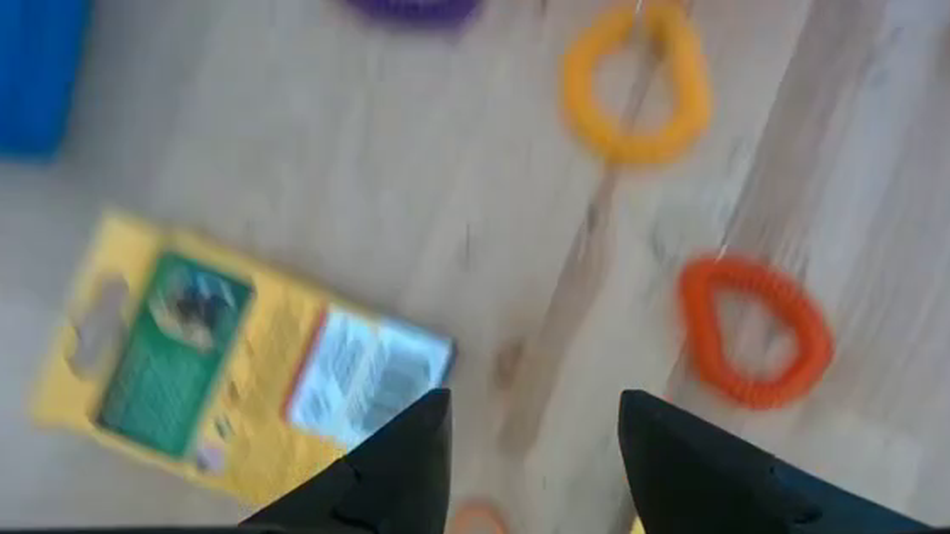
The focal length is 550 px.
Measuring distance in pixels from the image's bottom edge, which of the orange coil at (x=755, y=332) or the yellow coil at (x=629, y=77) is closer?

the orange coil

Would moving the gripper leftward in the image take it from the yellow packet at (x=238, y=374) toward the orange coil at (x=755, y=332)?

no

To get the yellow packet at (x=238, y=374) sliding away from the yellow coil at (x=629, y=77), which side of it do I hit, left or right, camera view?

right

If the yellow coil at (x=629, y=77) were slid straight up to the top edge of the photo, would it still be in the right half?

yes

Trimming the picture strip by strip from its top, does the yellow coil at (x=629, y=77) survive longer than the orange coil at (x=755, y=332)?

no

Which sideways error, left or right from the camera's view, does the gripper have when the orange coil at (x=755, y=332) is the reference?

left

